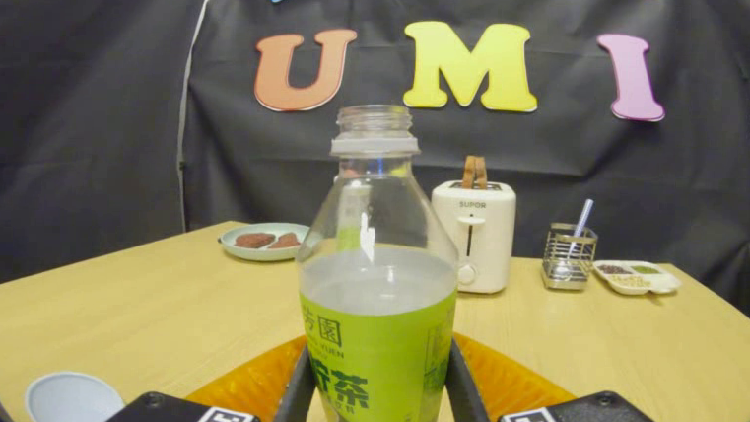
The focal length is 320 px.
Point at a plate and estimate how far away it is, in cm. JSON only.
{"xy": [272, 228], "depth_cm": 70.3}
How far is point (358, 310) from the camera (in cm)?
9.5
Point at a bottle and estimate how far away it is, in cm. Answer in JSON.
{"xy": [377, 257], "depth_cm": 10.1}
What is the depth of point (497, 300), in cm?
40.9
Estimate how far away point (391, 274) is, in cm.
9.9
